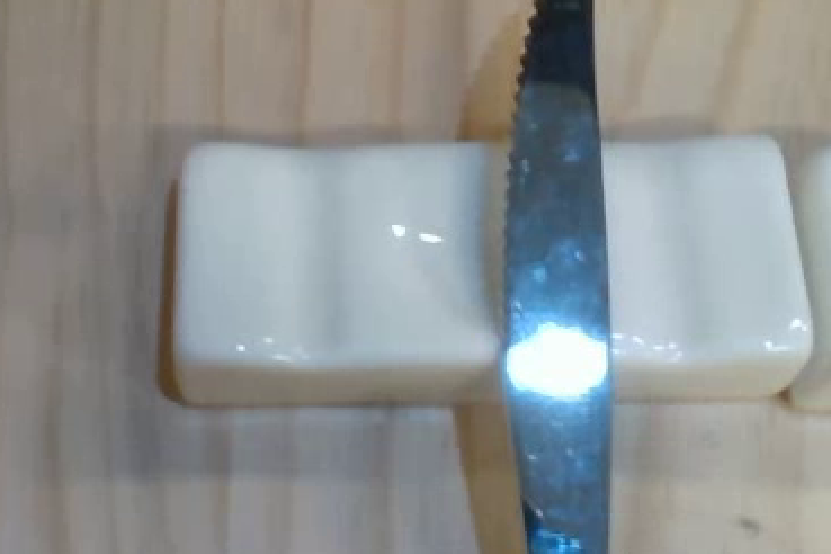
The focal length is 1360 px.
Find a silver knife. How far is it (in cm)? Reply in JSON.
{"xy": [559, 320], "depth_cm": 22.2}
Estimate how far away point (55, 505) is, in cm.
23.5
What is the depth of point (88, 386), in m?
0.240
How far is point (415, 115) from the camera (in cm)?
25.4
